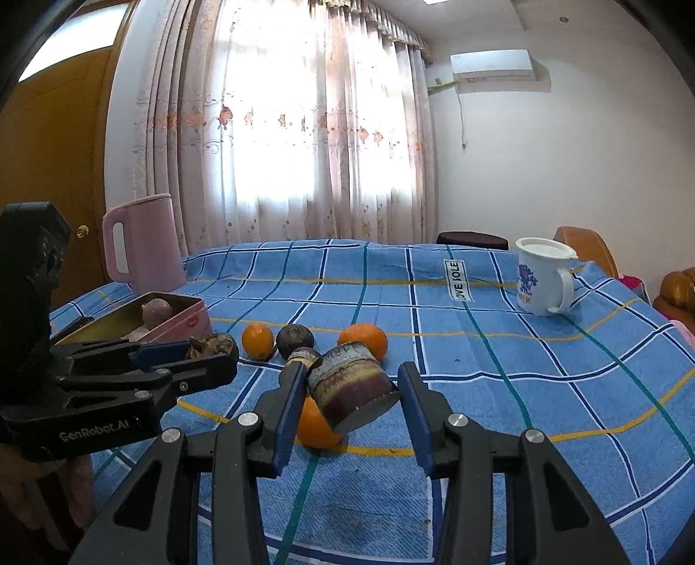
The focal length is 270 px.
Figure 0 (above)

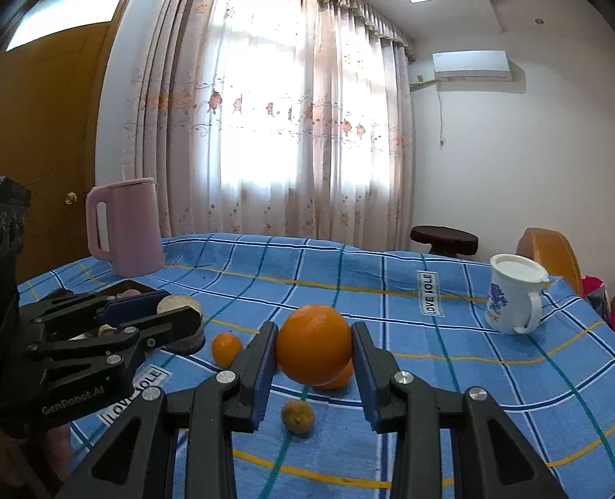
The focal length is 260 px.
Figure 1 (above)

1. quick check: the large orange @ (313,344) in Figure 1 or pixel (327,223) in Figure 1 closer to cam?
The large orange @ (313,344) in Figure 1
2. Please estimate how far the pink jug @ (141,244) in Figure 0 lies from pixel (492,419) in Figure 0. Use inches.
24.9 inches
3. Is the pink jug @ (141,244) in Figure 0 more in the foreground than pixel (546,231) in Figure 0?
Yep
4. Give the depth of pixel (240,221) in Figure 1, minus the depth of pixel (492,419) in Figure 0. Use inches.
45.9 inches
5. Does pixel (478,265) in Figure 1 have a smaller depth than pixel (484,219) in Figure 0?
Yep
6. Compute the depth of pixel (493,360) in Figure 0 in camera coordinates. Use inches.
9.0 inches
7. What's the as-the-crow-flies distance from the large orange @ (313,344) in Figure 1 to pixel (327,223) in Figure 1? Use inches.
63.3 inches
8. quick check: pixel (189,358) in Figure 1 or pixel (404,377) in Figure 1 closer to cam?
Pixel (404,377) in Figure 1
